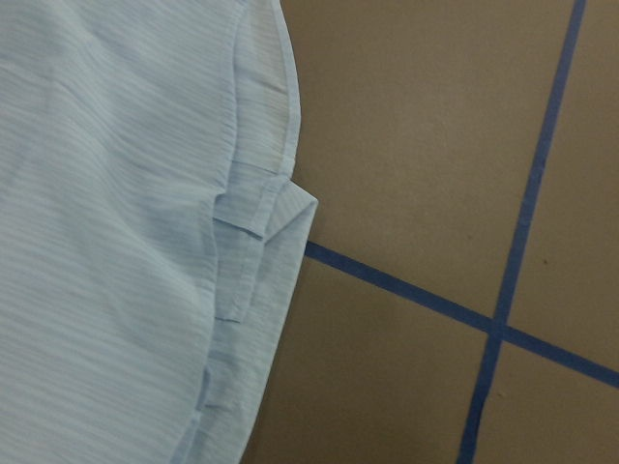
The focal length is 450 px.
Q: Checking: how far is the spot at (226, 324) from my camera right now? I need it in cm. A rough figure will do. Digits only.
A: 26
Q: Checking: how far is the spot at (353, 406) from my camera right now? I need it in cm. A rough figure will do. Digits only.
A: 26
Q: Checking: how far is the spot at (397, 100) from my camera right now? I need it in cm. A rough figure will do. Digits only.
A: 32
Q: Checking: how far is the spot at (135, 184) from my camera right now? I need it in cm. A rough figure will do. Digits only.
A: 27
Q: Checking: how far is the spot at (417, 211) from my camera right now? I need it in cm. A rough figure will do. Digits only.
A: 30
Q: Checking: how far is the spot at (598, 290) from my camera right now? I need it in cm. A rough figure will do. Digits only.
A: 31
